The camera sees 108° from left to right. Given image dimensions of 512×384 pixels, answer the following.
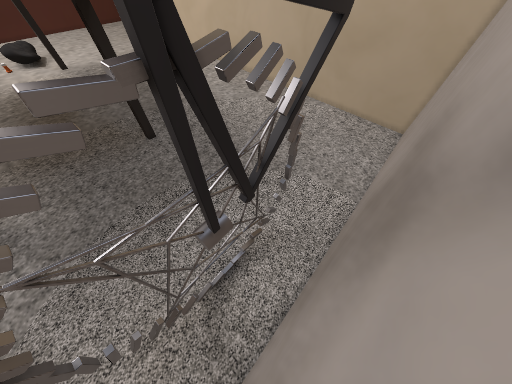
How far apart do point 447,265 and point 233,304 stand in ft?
2.37

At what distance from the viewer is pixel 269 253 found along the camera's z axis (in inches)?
31.95

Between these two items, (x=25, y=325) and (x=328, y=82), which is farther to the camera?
(x=328, y=82)

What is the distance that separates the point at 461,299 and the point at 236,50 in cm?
29.7

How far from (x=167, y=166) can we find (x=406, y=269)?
3.826 ft

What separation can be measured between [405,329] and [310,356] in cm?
15.3

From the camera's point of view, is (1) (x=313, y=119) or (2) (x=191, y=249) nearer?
(2) (x=191, y=249)

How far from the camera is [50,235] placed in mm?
839

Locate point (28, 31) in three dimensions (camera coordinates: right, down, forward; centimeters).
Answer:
(-279.3, -197.0, 230.3)

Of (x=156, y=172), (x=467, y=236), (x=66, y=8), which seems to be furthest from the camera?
(x=66, y=8)

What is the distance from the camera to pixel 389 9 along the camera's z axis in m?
1.02

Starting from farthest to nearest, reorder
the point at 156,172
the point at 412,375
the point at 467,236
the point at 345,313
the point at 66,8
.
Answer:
the point at 66,8, the point at 156,172, the point at 345,313, the point at 467,236, the point at 412,375

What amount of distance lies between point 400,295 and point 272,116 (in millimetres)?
341

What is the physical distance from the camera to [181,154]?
9.49 inches

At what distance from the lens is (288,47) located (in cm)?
148.7

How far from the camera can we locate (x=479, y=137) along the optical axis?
18.4 cm

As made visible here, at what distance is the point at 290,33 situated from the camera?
141.6 cm

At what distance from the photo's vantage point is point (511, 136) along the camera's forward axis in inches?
5.41

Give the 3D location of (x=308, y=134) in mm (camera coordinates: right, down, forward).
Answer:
(366, -401, 1308)

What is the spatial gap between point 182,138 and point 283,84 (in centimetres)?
22.1

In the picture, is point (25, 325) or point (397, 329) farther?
point (25, 325)

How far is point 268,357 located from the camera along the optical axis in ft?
1.48

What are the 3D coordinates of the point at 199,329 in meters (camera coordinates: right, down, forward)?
(-0.196, 0.477, 0.651)
